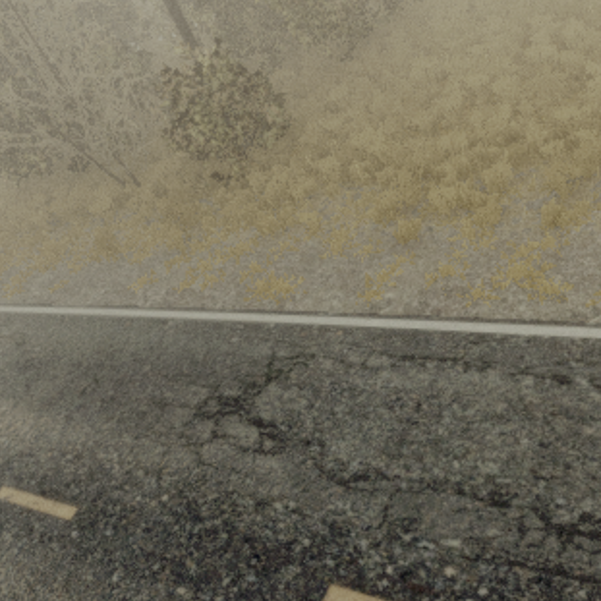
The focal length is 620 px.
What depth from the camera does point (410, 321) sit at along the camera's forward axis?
27.5ft

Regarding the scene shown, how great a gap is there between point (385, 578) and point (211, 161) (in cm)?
1087

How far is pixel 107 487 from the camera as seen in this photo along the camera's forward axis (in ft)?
28.3

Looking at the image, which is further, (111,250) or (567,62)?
(111,250)

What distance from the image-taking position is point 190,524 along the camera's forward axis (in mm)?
7516

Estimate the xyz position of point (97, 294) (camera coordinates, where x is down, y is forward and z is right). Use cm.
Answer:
(-8, 1320, -401)

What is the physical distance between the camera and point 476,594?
17.6 ft

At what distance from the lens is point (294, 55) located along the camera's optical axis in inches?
695

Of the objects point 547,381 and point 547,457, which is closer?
point 547,457

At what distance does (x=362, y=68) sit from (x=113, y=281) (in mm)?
7702

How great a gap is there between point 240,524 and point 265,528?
36cm

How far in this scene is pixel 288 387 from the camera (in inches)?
333

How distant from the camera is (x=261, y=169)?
14.0 m

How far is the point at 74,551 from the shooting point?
809 cm

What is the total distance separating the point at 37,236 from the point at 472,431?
506 inches

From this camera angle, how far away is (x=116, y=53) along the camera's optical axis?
16.9 meters

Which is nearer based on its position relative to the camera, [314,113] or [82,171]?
[314,113]

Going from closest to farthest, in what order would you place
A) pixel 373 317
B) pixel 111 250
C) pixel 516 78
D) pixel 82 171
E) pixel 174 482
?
pixel 174 482 < pixel 373 317 < pixel 516 78 < pixel 111 250 < pixel 82 171

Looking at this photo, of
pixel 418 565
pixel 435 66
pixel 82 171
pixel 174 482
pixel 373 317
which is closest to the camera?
pixel 418 565

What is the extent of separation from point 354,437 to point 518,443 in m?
1.96

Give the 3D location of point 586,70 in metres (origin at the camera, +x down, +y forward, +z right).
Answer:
(-4.24, 11.04, 5.33)

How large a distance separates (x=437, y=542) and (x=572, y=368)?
2.48 metres

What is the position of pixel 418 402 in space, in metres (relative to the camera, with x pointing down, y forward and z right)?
(1.24, 7.26, 1.45)
